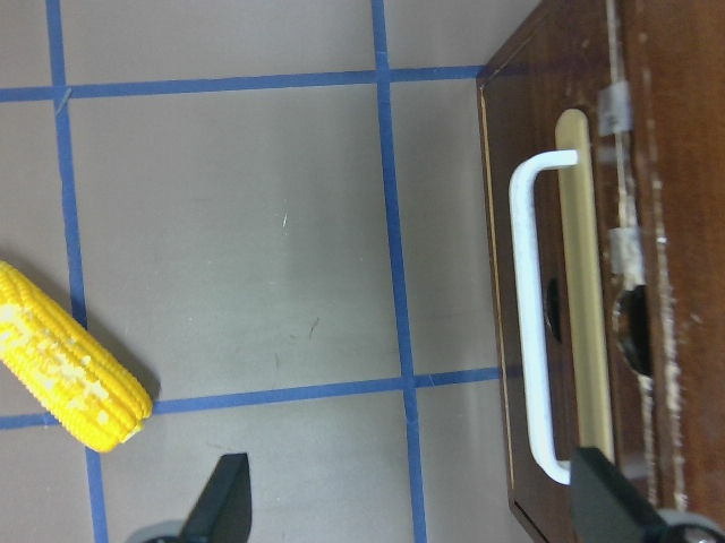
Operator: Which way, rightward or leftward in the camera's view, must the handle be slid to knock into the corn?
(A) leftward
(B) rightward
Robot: A
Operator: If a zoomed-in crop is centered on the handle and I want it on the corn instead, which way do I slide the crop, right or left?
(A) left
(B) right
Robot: A
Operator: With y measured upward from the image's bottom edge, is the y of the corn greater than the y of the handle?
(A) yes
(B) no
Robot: A
